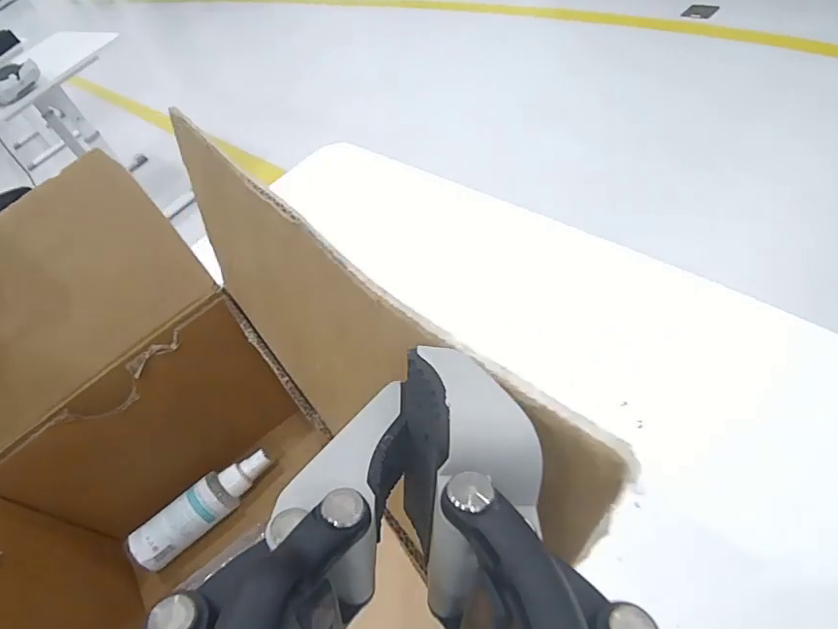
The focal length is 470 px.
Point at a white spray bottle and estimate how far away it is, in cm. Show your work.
Position in the image: (197, 513)
Endpoints: (133, 562), (266, 455)
Size in pixels = sqrt((266 - 133)^2 + (562 - 455)^2) = 171 px
Actual size ≈ 13.7 cm
Distance = focal length * actual size / size in pixels = 470 * 13.7 / 171 = 37.7 cm
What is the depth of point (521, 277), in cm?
47.1
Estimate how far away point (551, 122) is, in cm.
164.4
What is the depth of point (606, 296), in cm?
42.9
